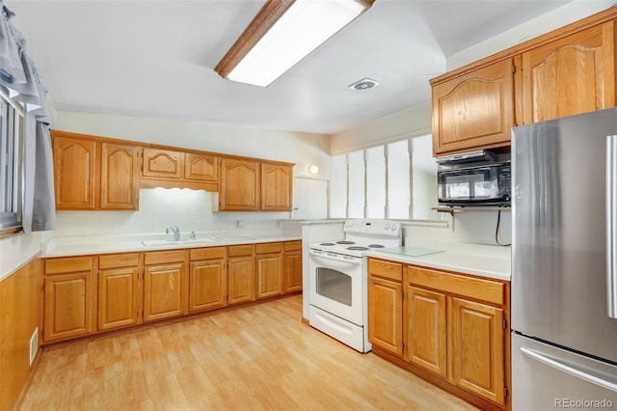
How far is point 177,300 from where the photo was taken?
3.14 metres

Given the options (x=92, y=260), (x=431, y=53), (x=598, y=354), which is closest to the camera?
(x=598, y=354)

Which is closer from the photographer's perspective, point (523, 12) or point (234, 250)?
point (523, 12)

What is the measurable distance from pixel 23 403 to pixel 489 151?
3.53 m

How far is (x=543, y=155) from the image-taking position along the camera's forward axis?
4.68ft

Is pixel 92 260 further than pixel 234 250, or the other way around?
pixel 234 250

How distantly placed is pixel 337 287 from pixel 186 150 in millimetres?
2431

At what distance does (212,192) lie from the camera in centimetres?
388

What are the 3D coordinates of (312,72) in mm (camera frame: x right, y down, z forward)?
(38, -1176, 2531)

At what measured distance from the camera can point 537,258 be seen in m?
1.44

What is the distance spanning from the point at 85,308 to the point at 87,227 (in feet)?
3.22

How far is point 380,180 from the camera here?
4.53 metres

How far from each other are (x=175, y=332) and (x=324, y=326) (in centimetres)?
153

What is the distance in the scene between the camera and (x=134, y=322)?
114 inches

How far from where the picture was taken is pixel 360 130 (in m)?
4.36

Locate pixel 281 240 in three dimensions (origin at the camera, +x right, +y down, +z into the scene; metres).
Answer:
(-0.37, 0.48, 3.93)

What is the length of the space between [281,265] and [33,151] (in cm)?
276

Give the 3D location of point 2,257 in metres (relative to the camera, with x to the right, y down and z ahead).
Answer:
(-1.66, 0.28, 1.54)

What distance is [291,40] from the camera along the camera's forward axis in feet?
6.13

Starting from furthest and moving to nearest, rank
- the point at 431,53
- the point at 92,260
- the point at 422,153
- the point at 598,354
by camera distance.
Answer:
the point at 422,153
the point at 92,260
the point at 431,53
the point at 598,354

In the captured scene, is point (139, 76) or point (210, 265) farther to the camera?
point (210, 265)

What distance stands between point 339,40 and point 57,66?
89.5 inches

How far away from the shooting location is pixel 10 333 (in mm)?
1677
